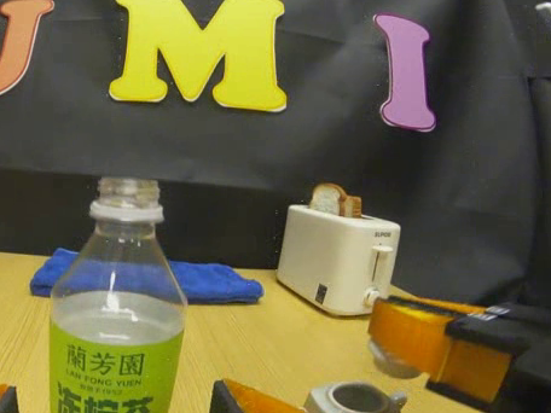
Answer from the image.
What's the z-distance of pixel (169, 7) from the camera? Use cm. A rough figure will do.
64
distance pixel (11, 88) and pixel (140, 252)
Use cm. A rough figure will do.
66
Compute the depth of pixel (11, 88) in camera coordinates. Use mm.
562
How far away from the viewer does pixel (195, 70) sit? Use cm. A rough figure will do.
66
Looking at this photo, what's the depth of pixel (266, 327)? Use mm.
460
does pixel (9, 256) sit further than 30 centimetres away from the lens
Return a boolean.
True
